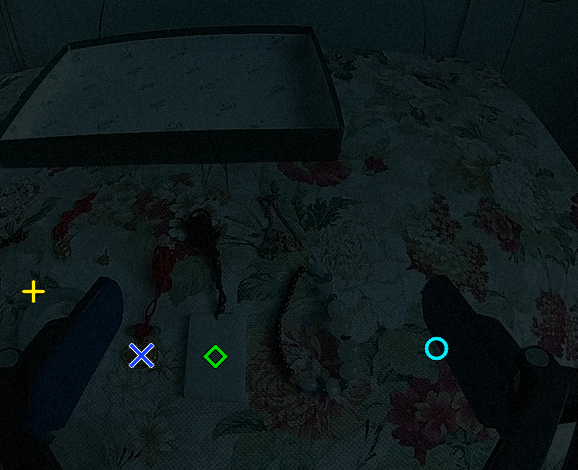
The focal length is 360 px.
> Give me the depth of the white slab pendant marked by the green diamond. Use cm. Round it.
~20 cm
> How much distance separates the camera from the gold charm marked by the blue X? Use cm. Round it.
~20 cm
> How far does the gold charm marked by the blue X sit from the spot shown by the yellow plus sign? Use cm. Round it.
~10 cm
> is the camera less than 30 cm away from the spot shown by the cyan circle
Yes
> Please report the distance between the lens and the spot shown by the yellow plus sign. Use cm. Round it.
~22 cm
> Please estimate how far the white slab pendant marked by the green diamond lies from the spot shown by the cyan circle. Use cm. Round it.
~14 cm
